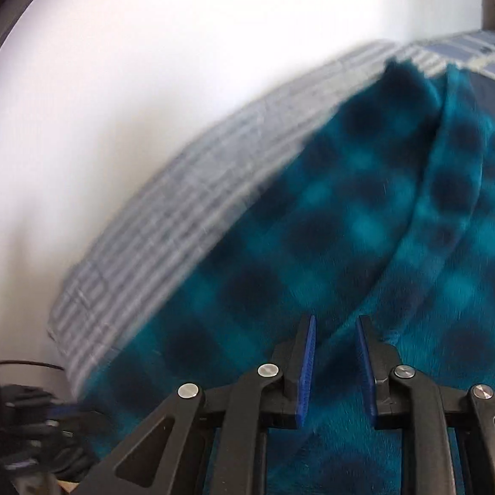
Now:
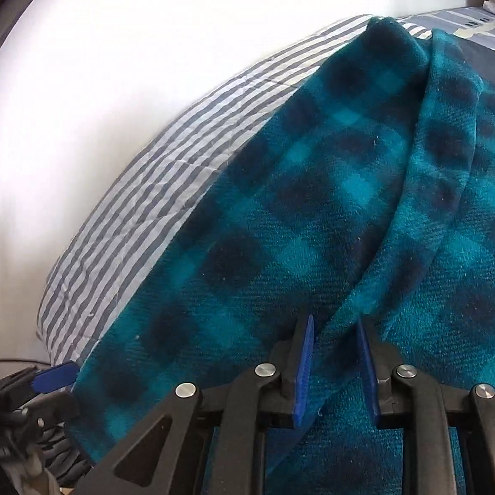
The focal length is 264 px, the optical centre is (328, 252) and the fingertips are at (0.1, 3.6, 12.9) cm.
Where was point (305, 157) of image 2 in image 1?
[320, 197]
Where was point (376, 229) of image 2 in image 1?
[381, 262]
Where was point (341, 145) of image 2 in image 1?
[354, 187]
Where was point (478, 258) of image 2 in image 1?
[472, 302]
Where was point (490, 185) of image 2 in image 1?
[489, 230]
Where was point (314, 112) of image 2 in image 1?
[331, 153]
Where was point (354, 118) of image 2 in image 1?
[368, 160]
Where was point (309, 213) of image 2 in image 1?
[320, 249]
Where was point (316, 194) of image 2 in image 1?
[328, 234]
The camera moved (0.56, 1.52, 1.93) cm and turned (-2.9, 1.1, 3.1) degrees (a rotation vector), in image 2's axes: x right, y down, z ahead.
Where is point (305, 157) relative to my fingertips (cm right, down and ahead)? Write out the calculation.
In image 1: (320, 197)
Lens distortion: too large to triangulate
Estimated depth ≈ 17.6 cm
Right of the camera ≈ -1.6 cm
Down from the camera ≈ -6.7 cm
Offset = (right, down, depth) − fingertips = (-1.6, -6.7, 17.6) − (0.1, 3.6, 12.9) = (-1.7, -10.3, 4.7) cm
Between the fingers? no
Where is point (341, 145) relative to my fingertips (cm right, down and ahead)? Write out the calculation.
In image 1: (354, 187)
Lens distortion: too large to triangulate
Estimated depth ≈ 17.7 cm
Right of the camera ≈ 0.9 cm
Down from the camera ≈ -7.6 cm
Offset = (right, down, depth) − fingertips = (0.9, -7.6, 17.7) − (0.1, 3.6, 12.9) = (0.8, -11.2, 4.8) cm
Between the fingers? no
